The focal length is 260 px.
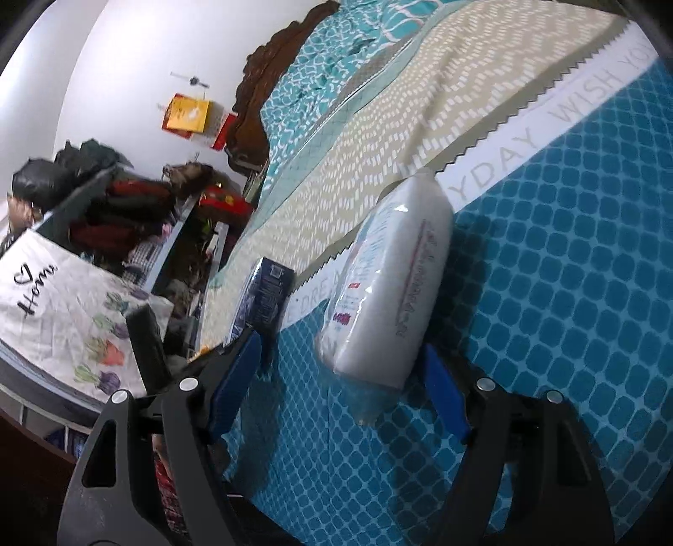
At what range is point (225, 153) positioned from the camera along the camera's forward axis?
2094 millimetres

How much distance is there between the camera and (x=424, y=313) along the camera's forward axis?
0.101m

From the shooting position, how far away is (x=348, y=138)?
35.3cm

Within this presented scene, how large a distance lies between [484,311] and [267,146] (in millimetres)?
2347

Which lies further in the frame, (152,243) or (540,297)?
(152,243)

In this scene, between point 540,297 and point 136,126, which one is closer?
point 540,297

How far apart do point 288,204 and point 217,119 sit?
208.5 cm

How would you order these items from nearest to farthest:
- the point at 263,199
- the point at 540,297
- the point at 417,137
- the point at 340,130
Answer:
the point at 540,297
the point at 417,137
the point at 340,130
the point at 263,199

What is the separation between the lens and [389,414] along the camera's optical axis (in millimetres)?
122

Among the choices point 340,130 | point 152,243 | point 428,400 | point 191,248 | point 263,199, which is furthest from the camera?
point 191,248

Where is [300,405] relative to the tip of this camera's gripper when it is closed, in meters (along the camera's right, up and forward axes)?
(-0.030, -0.075, 0.062)

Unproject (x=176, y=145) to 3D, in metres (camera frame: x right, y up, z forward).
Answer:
(-1.508, 1.181, 1.908)

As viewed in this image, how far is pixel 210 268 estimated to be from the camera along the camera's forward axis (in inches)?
62.58

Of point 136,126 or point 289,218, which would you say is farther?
point 136,126

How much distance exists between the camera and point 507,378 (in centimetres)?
8.1

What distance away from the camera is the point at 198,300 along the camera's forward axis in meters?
1.394

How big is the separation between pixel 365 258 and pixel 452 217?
0.147 ft

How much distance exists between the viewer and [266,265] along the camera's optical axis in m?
0.304

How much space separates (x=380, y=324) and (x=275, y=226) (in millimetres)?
443

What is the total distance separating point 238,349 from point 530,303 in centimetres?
12.0

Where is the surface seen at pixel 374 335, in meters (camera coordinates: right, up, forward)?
(0.015, -0.025, 0.097)

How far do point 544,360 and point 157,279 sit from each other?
1700 millimetres

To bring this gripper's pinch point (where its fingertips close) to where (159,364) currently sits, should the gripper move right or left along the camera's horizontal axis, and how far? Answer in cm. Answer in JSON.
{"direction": "left", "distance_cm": 16.7}

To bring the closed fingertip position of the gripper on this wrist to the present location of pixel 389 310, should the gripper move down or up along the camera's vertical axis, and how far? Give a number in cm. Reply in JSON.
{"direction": "up", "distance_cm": 2.1}

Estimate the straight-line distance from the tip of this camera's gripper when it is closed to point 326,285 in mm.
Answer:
102

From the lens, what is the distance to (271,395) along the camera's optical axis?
242 millimetres

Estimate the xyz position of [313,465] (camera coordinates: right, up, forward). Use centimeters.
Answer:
(-1.7, -14.3, 15.0)
